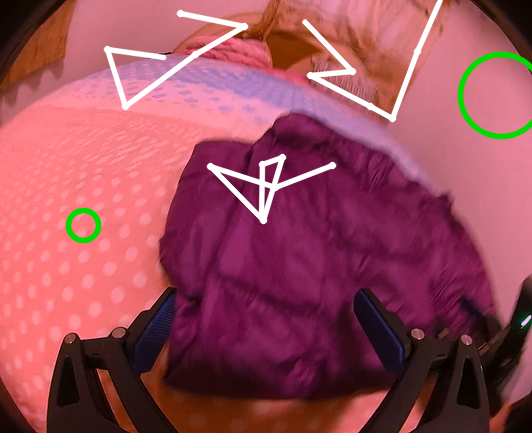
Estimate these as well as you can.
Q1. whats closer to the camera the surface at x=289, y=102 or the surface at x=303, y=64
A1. surface at x=289, y=102

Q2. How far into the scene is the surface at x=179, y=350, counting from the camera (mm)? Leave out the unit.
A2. 83

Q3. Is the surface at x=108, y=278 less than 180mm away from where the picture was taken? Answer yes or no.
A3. Yes

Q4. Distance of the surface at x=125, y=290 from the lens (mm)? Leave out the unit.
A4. 95

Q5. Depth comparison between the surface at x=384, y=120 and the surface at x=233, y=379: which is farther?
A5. surface at x=384, y=120

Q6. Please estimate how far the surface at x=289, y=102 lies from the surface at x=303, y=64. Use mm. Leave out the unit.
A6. 1211

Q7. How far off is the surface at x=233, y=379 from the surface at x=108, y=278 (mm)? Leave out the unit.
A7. 93

